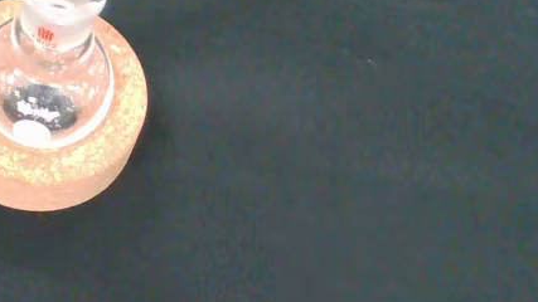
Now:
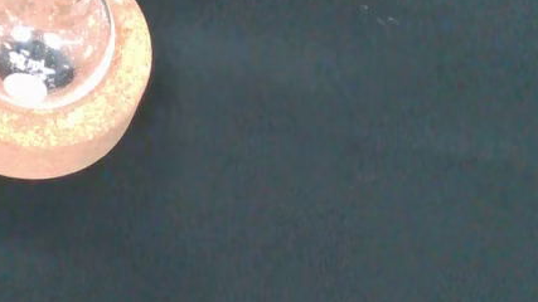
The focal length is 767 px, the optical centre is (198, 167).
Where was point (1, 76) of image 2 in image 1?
[12, 120]
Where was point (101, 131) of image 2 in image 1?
[101, 167]
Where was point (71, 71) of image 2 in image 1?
[74, 113]
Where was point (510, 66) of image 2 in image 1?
[482, 103]
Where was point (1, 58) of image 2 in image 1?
[11, 105]
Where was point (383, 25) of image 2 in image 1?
[362, 67]
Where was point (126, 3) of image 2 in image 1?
[124, 51]
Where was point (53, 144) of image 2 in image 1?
[58, 179]
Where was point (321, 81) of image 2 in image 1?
[305, 118]
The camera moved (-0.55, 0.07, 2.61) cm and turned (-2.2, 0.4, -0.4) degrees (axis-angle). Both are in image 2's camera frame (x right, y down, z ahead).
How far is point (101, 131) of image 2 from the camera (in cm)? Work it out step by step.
In image 1: (101, 167)
Lens distortion: small
Without the rotation = (101, 167) rotated by (2.2, -0.4, 0.4) degrees = (96, 137)
Parallax in y = 137 - 131 = 6 px, too small to triangulate
Estimated depth ≈ 25.4 cm
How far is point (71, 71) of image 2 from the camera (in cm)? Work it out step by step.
In image 1: (74, 113)
Lens distortion: small
Without the rotation = (74, 113) rotated by (2.2, -0.4, 0.4) degrees = (69, 82)
Parallax in y = 82 - 71 = 11 px
Pixels from centre = 82 - 167 = -85 px
Depth = (focal length * move down - pixels from centre * move ahead) / parallax = (767 * 0.07 - (-85) * 2.61) / 11 = (53.69 - (-221.85)) / 11 = 275.54 / 11 = 25.0 cm
